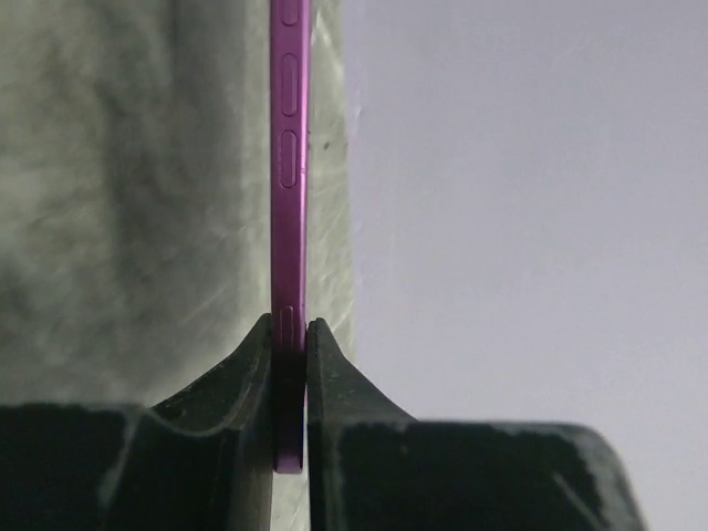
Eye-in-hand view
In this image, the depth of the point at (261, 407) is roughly 0.09 m.
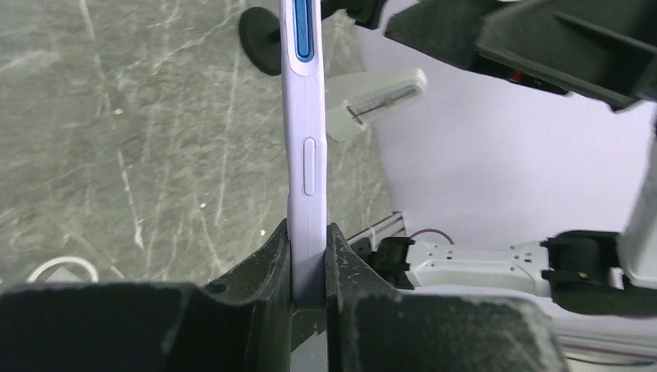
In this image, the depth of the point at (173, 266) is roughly 0.39 m.
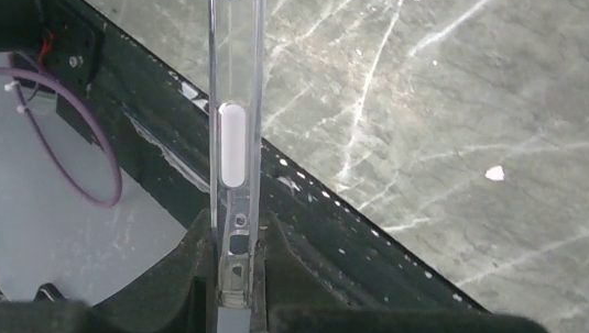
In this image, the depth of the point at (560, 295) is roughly 0.27 m.
